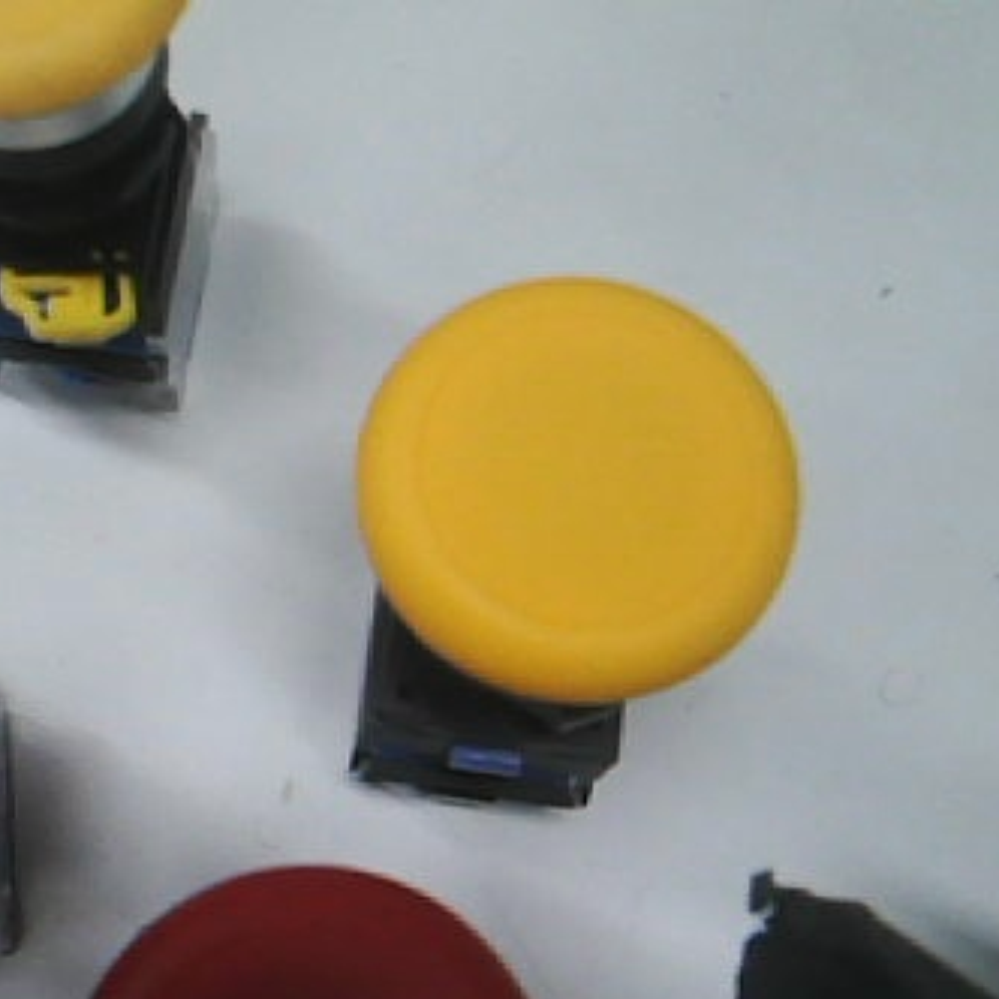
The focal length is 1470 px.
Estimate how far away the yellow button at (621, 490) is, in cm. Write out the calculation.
Physical size ≈ 3.7 cm
Endpoints: (359, 490), (795, 490)
Size in pixels = 795 - 359 = 436 px
Distance from the camera = focal length · physical size / size in pixels = 1470 · 3.7 / 436 = 12.5 cm
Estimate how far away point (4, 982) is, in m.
0.19
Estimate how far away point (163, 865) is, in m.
0.19
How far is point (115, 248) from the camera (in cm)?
17.2
